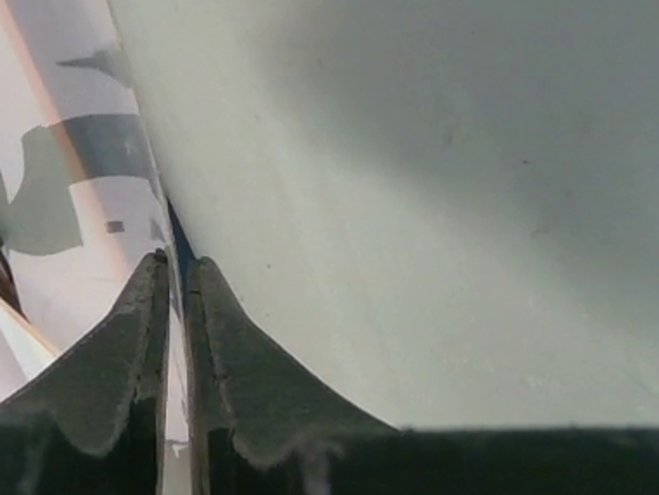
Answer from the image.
- the spot at [70, 18] distance from viewpoint: 21.2cm.
- the spot at [54, 262] distance from lens: 41.6cm.
- camera proximity the spot at [135, 319] vs the spot at [441, 296]: The spot at [135, 319].
